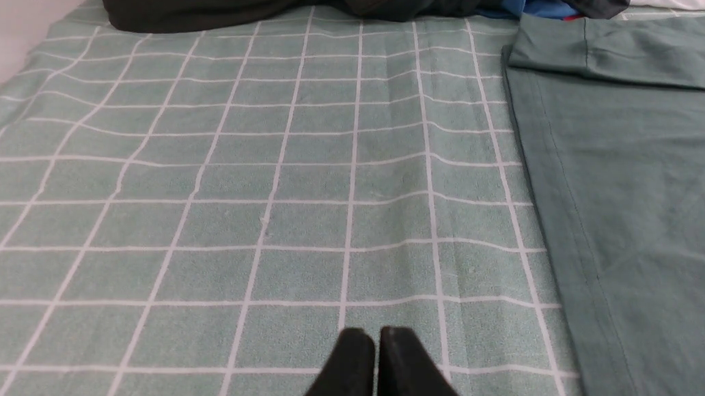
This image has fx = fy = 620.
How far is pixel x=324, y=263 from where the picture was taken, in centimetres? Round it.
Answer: 32
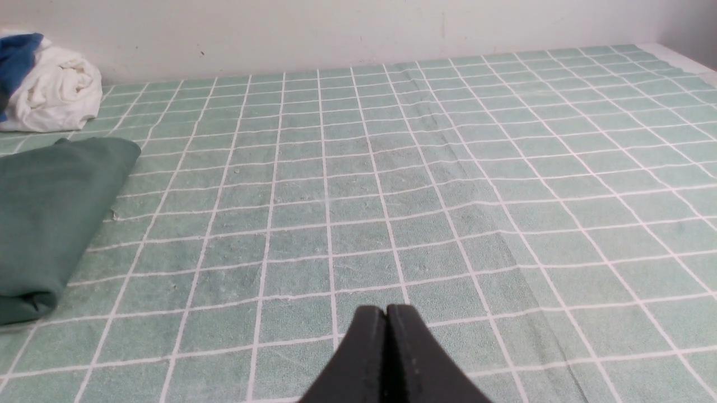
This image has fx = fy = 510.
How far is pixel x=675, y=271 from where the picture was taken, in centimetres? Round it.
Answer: 35
